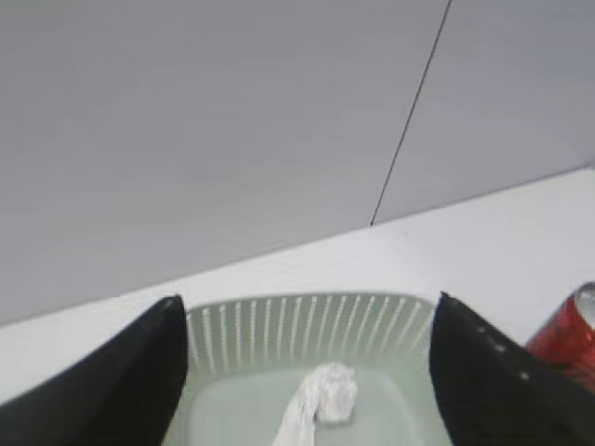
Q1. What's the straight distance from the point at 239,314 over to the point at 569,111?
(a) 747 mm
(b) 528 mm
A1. b

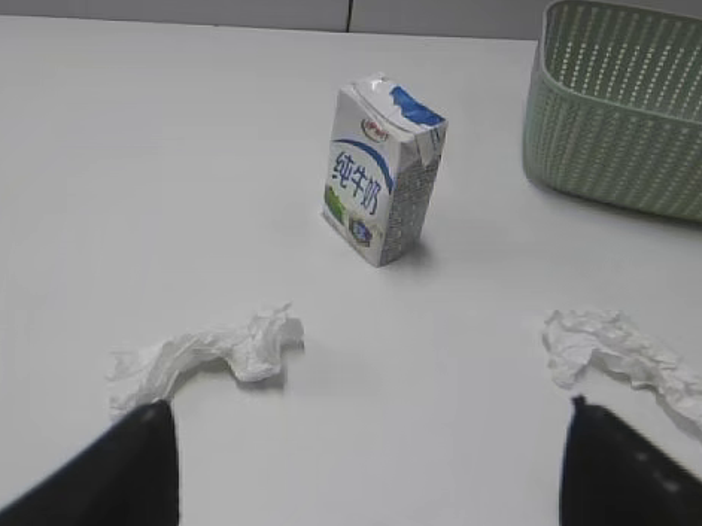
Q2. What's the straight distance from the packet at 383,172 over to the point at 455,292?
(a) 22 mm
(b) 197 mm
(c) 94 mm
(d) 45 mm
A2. c

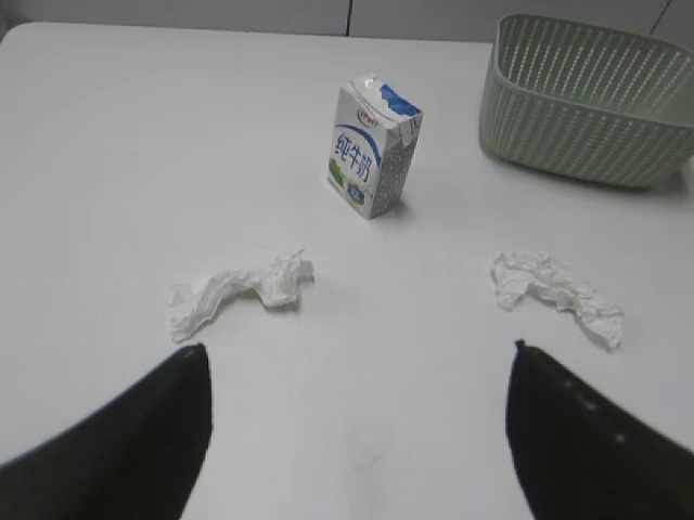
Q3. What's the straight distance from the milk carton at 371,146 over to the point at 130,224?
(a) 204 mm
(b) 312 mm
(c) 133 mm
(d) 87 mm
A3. a

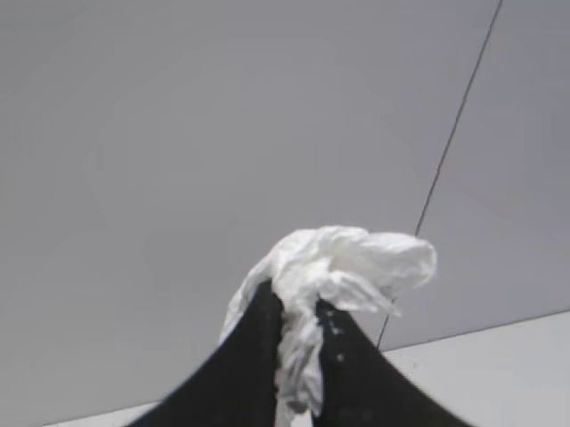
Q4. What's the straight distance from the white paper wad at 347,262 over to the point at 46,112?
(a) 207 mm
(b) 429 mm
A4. a

